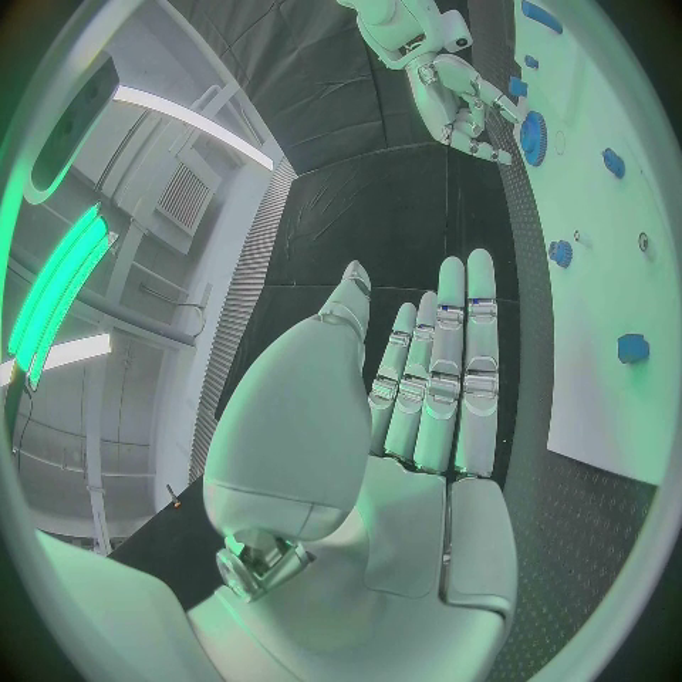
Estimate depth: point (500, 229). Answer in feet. 1.8 ft.
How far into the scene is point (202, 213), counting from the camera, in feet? 5.6 ft.
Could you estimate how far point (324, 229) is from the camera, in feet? 3.2 ft.
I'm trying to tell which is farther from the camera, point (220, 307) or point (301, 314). Point (220, 307).
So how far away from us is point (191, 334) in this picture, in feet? 5.1 ft.
